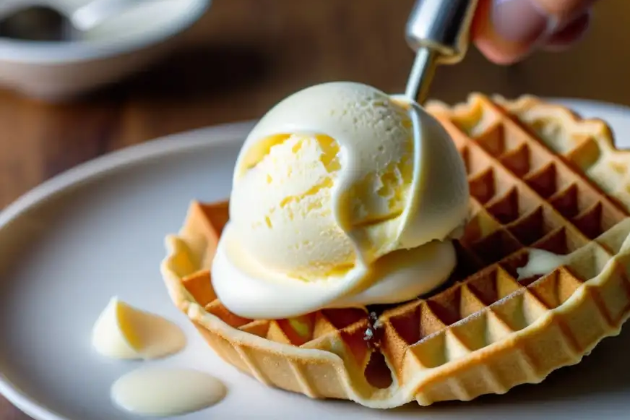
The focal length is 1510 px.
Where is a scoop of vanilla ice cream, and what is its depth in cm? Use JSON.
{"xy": [340, 204], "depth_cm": 32.8}
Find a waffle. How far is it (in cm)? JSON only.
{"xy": [483, 290], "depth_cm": 33.6}
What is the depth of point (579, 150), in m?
0.380
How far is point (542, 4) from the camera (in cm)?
34.4
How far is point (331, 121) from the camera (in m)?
0.334
